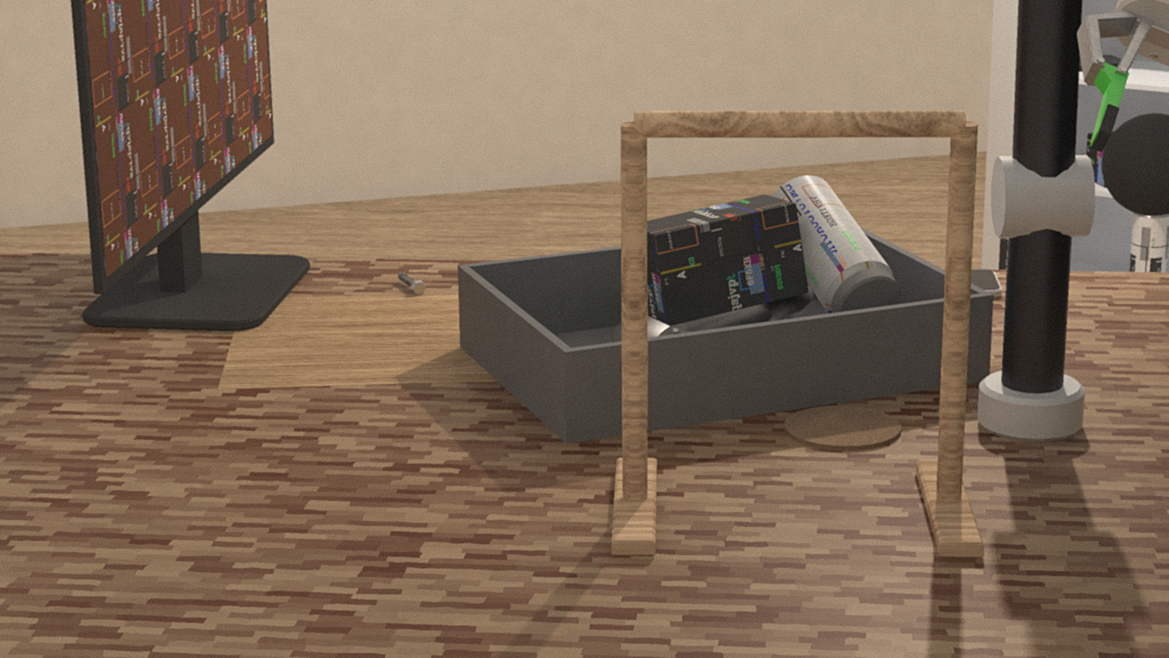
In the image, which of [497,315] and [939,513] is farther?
[497,315]

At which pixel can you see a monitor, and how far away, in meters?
(171, 156), 2.046 meters

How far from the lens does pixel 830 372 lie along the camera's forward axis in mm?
1843

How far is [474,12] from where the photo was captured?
524.9 cm

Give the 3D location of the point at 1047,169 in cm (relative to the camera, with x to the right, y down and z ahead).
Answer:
(34.9, -12.1, 171.4)

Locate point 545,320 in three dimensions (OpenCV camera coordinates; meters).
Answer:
(-0.034, -0.008, 2.017)

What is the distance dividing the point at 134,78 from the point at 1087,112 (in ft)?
6.365

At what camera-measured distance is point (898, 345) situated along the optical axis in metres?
1.859

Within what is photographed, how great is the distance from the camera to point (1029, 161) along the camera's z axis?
1.717m

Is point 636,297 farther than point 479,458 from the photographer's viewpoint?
No

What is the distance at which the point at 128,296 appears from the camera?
83.55 inches

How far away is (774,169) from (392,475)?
12.881 ft

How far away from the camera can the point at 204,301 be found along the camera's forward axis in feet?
6.905

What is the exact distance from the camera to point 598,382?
176.6 cm

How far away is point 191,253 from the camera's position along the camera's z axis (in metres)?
2.148

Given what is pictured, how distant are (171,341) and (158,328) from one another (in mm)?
41

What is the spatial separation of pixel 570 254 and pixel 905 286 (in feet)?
0.973

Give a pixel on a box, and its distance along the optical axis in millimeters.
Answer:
(724, 259), 1902 millimeters

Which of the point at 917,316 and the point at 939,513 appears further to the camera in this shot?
the point at 917,316
